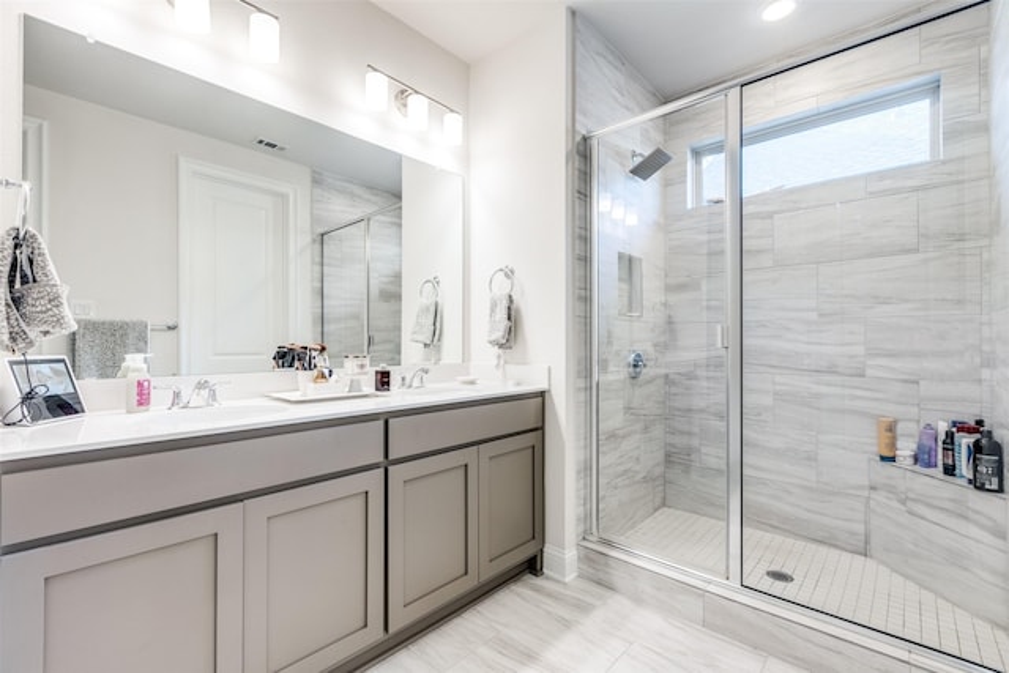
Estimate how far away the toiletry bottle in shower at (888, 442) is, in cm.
233.6
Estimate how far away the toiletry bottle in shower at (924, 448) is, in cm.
220.7
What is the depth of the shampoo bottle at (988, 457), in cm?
189.4
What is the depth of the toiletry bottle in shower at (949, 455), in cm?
208.4
